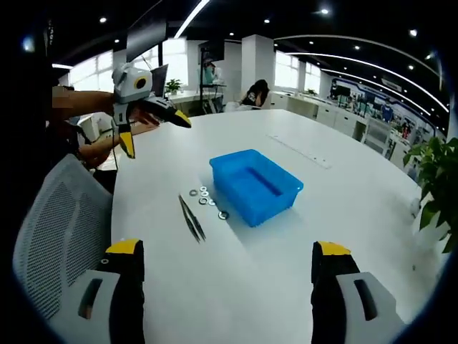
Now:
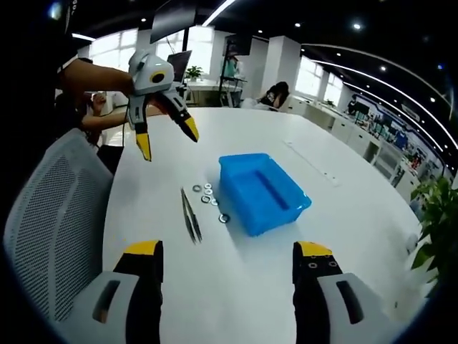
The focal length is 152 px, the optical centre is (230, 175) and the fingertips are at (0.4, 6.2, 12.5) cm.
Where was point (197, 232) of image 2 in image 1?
[200, 232]
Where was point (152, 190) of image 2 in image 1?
[150, 200]
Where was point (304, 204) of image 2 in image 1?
[297, 188]
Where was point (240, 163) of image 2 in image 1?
[231, 161]
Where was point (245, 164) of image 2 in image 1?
[235, 162]
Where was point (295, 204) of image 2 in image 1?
[288, 190]
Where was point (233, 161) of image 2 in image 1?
[224, 161]
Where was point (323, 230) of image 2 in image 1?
[322, 210]
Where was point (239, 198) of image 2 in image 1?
[234, 193]
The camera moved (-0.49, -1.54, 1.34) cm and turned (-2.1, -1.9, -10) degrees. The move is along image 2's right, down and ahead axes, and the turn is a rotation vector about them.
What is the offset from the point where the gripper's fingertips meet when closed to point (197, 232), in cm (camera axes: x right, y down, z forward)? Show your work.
In image 1: (200, 232)
Lens distortion: too large to triangulate
Depth ≈ 22.4 cm
Right of the camera ≈ -5.2 cm
Down from the camera ≈ 9.1 cm
From the fingertips = (right, down, depth) − fingertips = (-5.2, 9.1, 22.4) − (0.4, 6.2, 12.5) = (-5.6, 2.9, 9.9) cm
Between the fingers? no
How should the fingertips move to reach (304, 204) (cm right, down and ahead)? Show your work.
In image 1: (297, 188)
Lens distortion: too large to triangulate
Depth ≈ 23.0 cm
Right of the camera ≈ 12.4 cm
Down from the camera ≈ 4.9 cm
From the fingertips = (right, down, depth) − fingertips = (12.4, 4.9, 23.0) − (0.4, 6.2, 12.5) = (12.0, -1.3, 10.5) cm
Between the fingers? no
